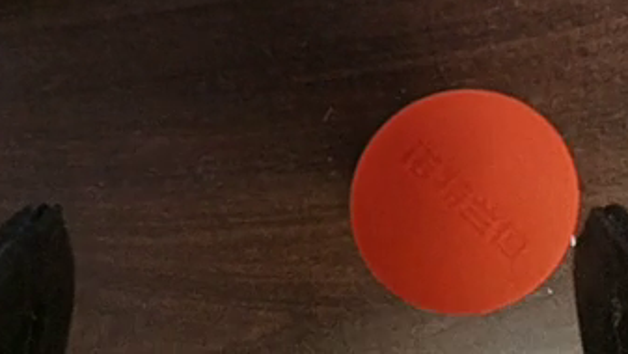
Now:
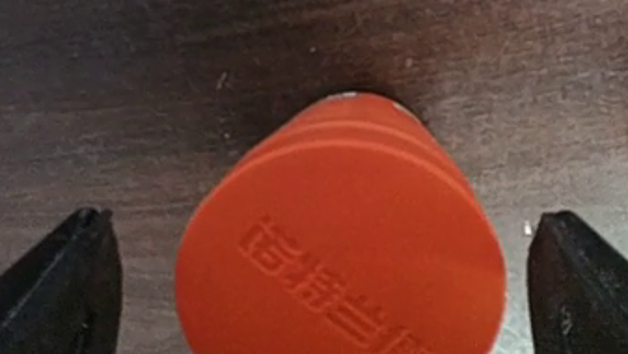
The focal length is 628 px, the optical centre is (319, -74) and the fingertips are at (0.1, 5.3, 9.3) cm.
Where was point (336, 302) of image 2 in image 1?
[466, 204]
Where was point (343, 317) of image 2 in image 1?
[470, 215]
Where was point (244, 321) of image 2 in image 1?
[400, 220]
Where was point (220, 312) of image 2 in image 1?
[384, 214]
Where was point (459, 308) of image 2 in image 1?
[548, 215]
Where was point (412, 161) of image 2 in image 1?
[521, 114]
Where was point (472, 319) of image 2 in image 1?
[556, 223]
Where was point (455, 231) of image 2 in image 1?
[548, 162]
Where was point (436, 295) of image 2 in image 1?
[533, 201]
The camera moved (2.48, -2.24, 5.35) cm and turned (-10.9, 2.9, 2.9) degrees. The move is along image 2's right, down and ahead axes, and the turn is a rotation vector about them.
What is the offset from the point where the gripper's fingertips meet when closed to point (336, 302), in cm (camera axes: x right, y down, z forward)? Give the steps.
Match in image 1: (466, 204)
Lens distortion: significant, but it mostly cancels in the depth
With the camera's turn undone = (466, 204) rotated by (10.9, -2.9, -2.9) degrees = (435, 62)
Disparity in y = 62 − 302 = -240 px
Pixels from centre = 62 − (-74) = 136 px
Depth = (focal length × move down − pixels from centre × move ahead) ÷ disparity = (628 × (-2.24) − 136 × 5.35) ÷ (-240) = (-1406.72 − 727.6) ÷ (-240) = -2134.32 ÷ (-240) = 8.9 cm
Right of the camera ≈ 0.3 cm
Down from the camera ≈ 6.1 cm
Offset = (right, down, depth) − fingertips = (0.3, 6.1, 8.9) − (0.1, 5.3, 9.3) = (0.2, 0.8, -0.4) cm
Is that point where the fingertips would close? yes
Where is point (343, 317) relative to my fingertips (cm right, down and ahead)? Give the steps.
Match in image 1: (470, 215)
Lens distortion: too large to triangulate
Depth by eye ≈ 8.1 cm
Right of the camera ≈ 0.4 cm
Down from the camera ≈ 5.8 cm
Offset = (right, down, depth) − fingertips = (0.4, 5.8, 8.1) − (0.1, 5.3, 9.3) = (0.3, 0.5, -1.2) cm
Is that point where the fingertips would close? yes
